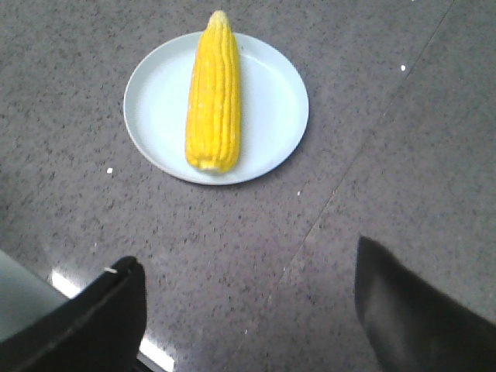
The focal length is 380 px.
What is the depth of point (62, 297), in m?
0.320
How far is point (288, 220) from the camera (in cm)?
35.8
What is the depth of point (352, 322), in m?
0.326
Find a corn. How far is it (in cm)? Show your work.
Location: (214, 105)
Edges: (190, 91), (239, 92)
Size in pixels = sqrt((239 - 190)^2 + (92 - 91)^2) = 49 px
Physical size ≈ 4.7 cm
Depth = focal length * physical size / size in pixels = 380 * 4.7 / 49 = 36.4 cm
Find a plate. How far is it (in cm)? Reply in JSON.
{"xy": [274, 97], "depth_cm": 40.8}
